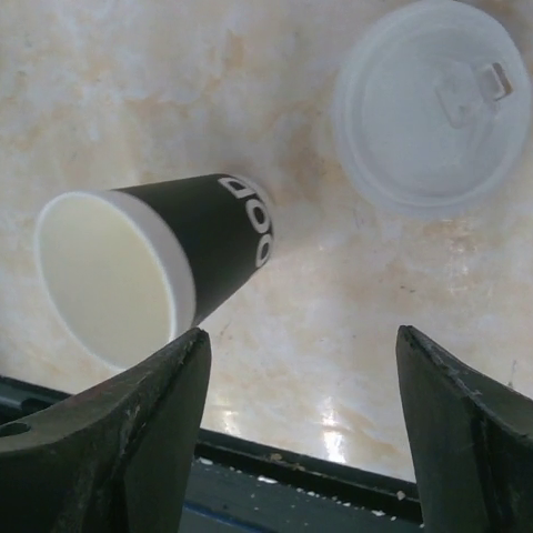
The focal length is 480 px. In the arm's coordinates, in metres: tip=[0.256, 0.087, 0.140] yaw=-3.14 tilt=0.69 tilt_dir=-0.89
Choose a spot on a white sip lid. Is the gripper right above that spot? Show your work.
White sip lid: pixel (431, 106)
Going straight down, the gripper lands at: (417, 236)
Error right in the picture: about 0.003 m
Error up in the picture: about 0.066 m
Picture right, in the arm's axes = (cos(yaw), sin(yaw)) = (cos(-3.14), sin(-3.14)) = (-1.000, -0.002)
Picture up, in the arm's axes = (-sin(yaw), cos(yaw)) = (0.002, -1.000)
Move = error right * picture right + error up * picture up = 0.003 * (-1.000, -0.002) + 0.066 * (0.002, -1.000) = (-0.003, -0.066) m
Goal = tip + move = (0.256, 0.087) + (-0.003, -0.066) = (0.253, 0.021) m
Distance to move = sqrt((-0.003)^2 + (-0.066)^2) = 0.066 m
Lined up (within 0.02 m)? 0.066 >= 0.02, so no
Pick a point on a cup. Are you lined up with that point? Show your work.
Cup: pixel (150, 249)
Going straight down, the gripper lands at: (417, 236)
Error right in the picture: about -0.077 m
Error up in the picture: about 0.012 m, ignoring height (the point only appears below the landing spot because of the viewpoint)
Picture right, in the arm's axes = (cos(yaw), sin(yaw)) = (cos(-3.14), sin(-3.14)) = (-1.000, -0.002)
Picture up, in the arm's axes = (-sin(yaw), cos(yaw)) = (0.002, -1.000)
Move = error right * picture right + error up * picture up = -0.077 * (-1.000, -0.002) + 0.012 * (0.002, -1.000) = (0.077, -0.012) m
Goal = tip + move = (0.256, 0.087) + (0.077, -0.012) = (0.333, 0.075) m
Distance to move = sqrt(0.077^2 + (-0.012)^2) = 0.078 m
Lined up (within 0.02 m)? 0.078 >= 0.02, so no
